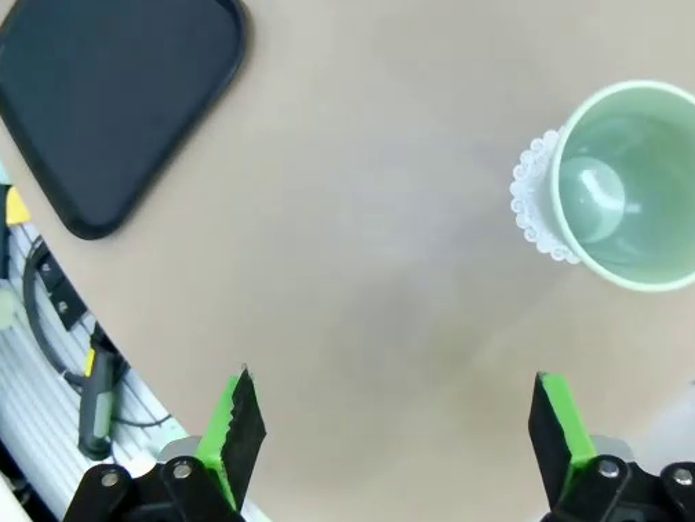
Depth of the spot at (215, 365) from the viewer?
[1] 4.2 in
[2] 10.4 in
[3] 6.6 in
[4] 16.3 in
[4] 16.3 in
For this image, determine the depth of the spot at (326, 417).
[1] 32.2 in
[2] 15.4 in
[2] 15.4 in
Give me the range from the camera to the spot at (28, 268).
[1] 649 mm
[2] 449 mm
[1] 649 mm
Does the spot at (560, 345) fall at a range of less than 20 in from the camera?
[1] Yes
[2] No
[1] Yes
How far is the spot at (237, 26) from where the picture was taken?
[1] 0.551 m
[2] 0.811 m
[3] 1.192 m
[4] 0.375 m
[4] 0.375 m
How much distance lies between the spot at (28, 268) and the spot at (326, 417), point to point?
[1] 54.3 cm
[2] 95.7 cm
[1] 54.3 cm
